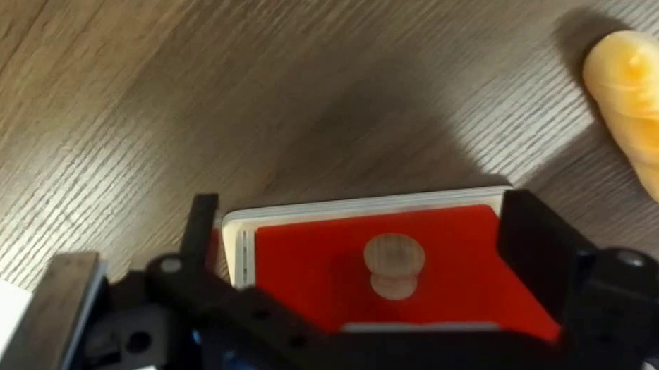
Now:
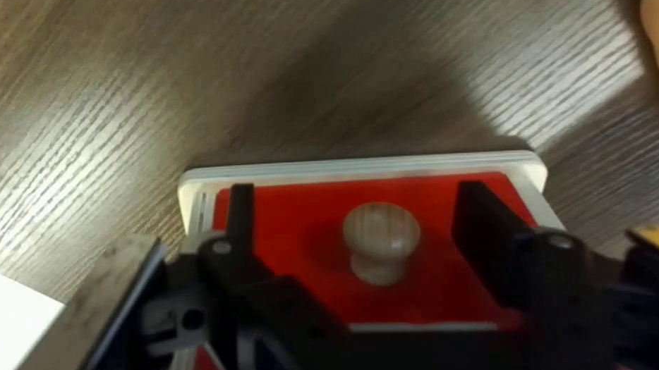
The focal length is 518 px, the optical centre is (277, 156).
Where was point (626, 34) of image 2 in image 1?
[575, 93]
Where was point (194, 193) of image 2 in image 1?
[236, 231]
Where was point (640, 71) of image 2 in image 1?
[589, 120]
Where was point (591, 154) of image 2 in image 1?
[559, 187]
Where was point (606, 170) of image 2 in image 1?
[572, 199]
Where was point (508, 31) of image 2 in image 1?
[483, 94]
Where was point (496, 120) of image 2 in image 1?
[480, 162]
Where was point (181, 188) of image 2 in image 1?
[225, 227]
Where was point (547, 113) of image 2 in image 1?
[520, 155]
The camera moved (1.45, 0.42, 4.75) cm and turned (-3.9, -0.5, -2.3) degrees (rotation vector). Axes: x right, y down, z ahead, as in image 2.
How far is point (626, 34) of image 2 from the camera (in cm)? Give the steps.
Same point in image 1: (575, 93)
Lens distortion: small
With the camera's turn undone = (575, 93) rotated by (3.9, 0.5, 2.3) degrees = (587, 69)
Disparity in x = 587 - 626 = -39 px
Pixels from centre = 587 - 277 = 310 px
Depth = (focal length * move right - pixels from centre * move ahead) / disparity = (518 * 1.45 - 310 * 4.75) / (-39) = (751.1 - 1472.5) / (-39) = -721.4 / (-39) = 18.5 cm
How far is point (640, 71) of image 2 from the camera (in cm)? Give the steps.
Same point in image 1: (589, 120)
Lens distortion: small
With the camera's turn undone = (589, 120) rotated by (3.9, 0.5, 2.3) degrees = (599, 97)
Disparity in x = 599 - 640 = -41 px
Pixels from centre = 599 - 277 = 322 px
Depth = (focal length * move right - pixels from centre * move ahead) / disparity = (518 * 1.45 - 322 * 4.75) / (-41) = (751.1 - 1529.5) / (-41) = -778.4 / (-41) = 19.0 cm
